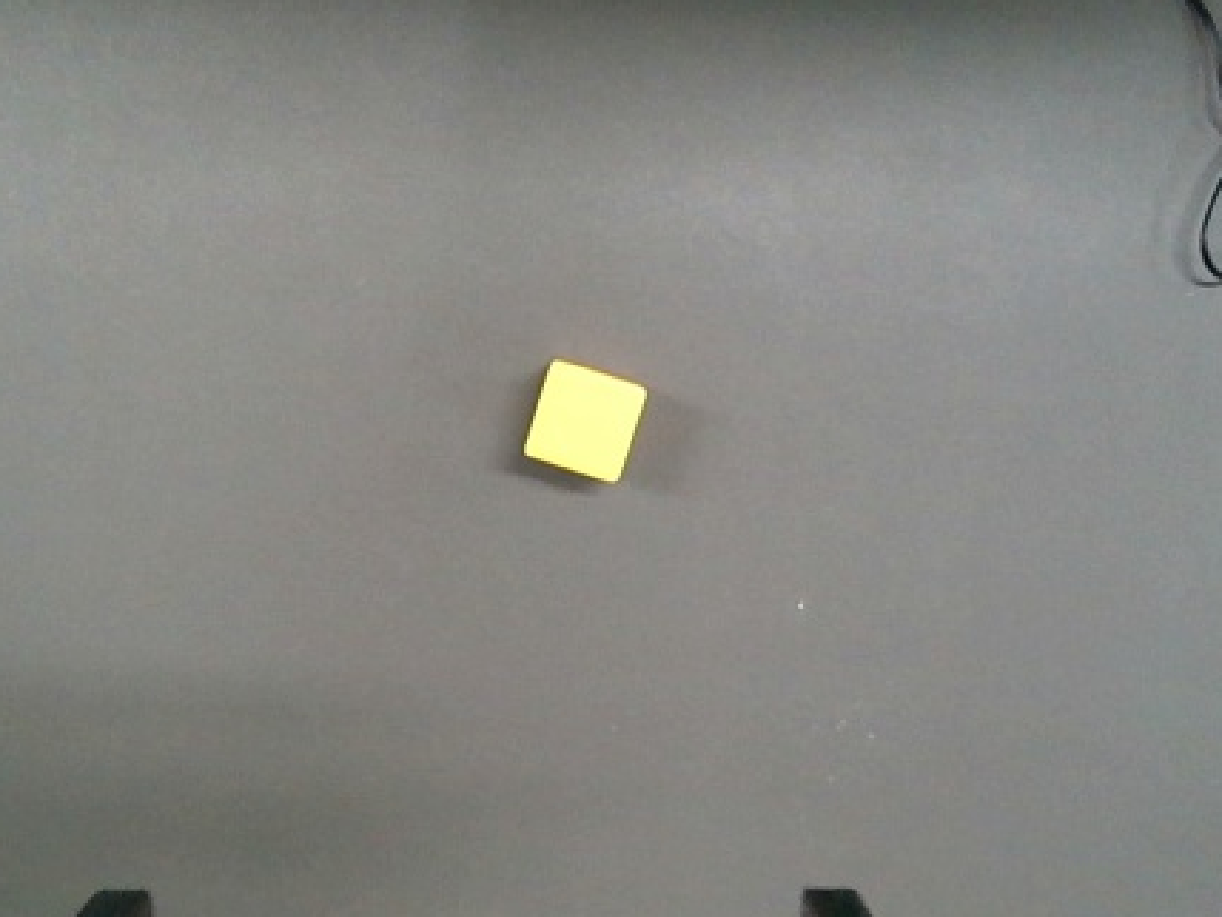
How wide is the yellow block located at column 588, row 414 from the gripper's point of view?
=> Somewhere near 5.1 cm.
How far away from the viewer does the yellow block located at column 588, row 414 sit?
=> Approximately 55.2 cm.
